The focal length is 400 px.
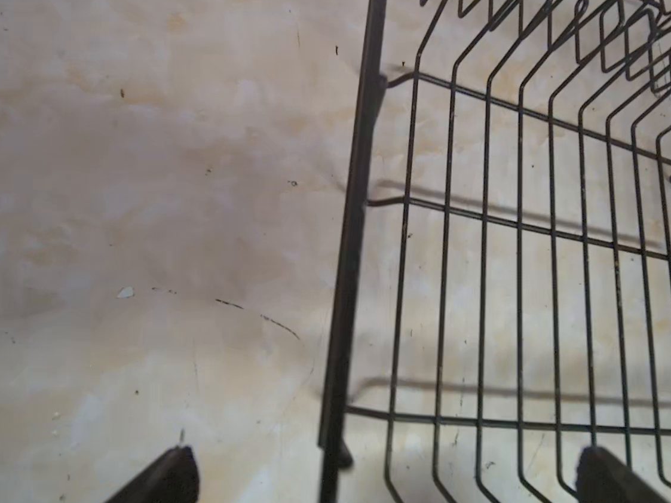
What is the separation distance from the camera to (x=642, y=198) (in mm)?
287

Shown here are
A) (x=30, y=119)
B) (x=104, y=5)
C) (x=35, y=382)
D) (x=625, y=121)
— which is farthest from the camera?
(x=625, y=121)

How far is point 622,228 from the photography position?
0.275m

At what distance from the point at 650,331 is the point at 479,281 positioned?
5.44 inches

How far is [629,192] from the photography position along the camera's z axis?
11.21 inches

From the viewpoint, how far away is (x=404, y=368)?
0.229 m

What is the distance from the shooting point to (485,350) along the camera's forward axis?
0.781ft

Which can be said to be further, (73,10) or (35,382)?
(73,10)

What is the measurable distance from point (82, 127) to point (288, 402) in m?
0.171

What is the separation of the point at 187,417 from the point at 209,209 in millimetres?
99

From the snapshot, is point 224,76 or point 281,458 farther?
point 224,76

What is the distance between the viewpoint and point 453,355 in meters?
0.235

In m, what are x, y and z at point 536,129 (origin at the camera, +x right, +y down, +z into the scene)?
(0.147, -0.083, 0.277)

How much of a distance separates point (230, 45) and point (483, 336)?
0.226 metres

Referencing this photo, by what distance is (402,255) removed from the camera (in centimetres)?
24.2

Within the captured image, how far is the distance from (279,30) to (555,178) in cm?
21.0

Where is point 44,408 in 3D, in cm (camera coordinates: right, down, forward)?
(-12.6, 6.4, 19.7)

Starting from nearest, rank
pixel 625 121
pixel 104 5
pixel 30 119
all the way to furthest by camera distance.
pixel 30 119 → pixel 104 5 → pixel 625 121

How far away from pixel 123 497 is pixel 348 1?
0.949ft

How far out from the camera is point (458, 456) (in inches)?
8.83

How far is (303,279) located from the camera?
0.230 m

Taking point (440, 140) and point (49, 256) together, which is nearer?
point (49, 256)

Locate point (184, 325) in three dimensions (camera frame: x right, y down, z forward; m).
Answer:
(-0.074, 0.035, 0.215)
